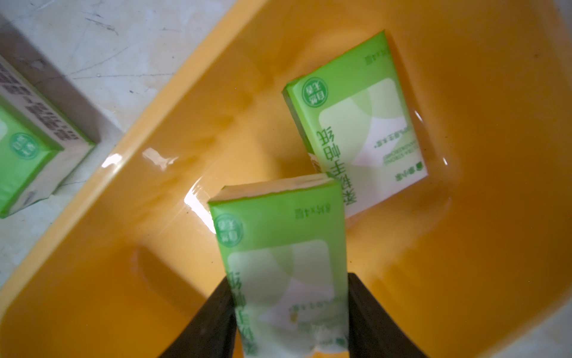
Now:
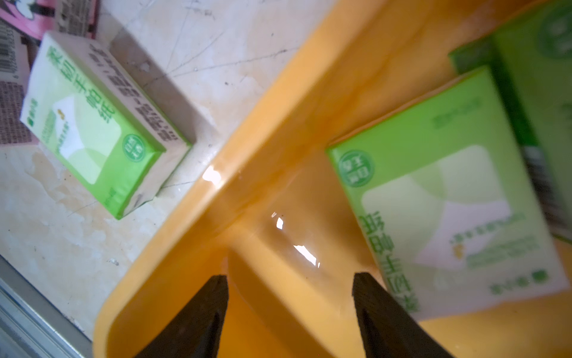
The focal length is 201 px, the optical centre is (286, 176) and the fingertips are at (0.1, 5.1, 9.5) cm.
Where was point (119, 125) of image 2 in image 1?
[5, 123]
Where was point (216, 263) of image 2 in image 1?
[123, 262]
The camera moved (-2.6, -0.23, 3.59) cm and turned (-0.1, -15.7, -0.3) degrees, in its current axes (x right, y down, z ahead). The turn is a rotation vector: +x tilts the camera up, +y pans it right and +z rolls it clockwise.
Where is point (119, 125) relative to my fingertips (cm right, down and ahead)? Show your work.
In image 1: (5, 123)
Lens distortion: small
Without the rotation = (5, 123) rotated by (0.1, 15.7, 0.3) degrees = (125, 135)
Disparity in y = 135 - 125 = 10 px
Pixels from centre = 135 - 176 = -41 px
Depth = (focal length * move down - pixels from centre * move ahead) / disparity = (201 * (-0.23) - (-41) * 3.59) / 10 = (-46.23 - (-147.19)) / 10 = 100.96 / 10 = 10.1 cm
Right of the camera ≈ -8.5 cm
Down from the camera ≈ -2.4 cm
From the fingertips = (right, down, depth) - fingertips = (-8.5, -2.4, 10.1) - (0.1, 5.1, 9.5) = (-8.6, -7.5, 0.6) cm
Between the fingers? no
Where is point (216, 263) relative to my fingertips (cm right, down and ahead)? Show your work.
In image 1: (123, 262)
Lens distortion: small
Without the rotation = (123, 262) rotated by (0.1, 15.7, 0.3) degrees = (199, 248)
Disparity in x = 199 - 216 = -17 px
Pixels from centre = 199 - 286 = -87 px
Depth = (focal length * move right - pixels from centre * move ahead) / disparity = (201 * (-2.6) - (-87) * 3.59) / (-17) = (-522.6 - (-312.33)) / (-17) = -210.27 / (-17) = 12.4 cm
Right of the camera ≈ -4.4 cm
Down from the camera ≈ 5.0 cm
From the fingertips = (right, down, depth) - fingertips = (-4.4, 5.0, 12.4) - (0.1, 5.1, 9.5) = (-4.5, -0.1, 2.9) cm
Between the fingers? no
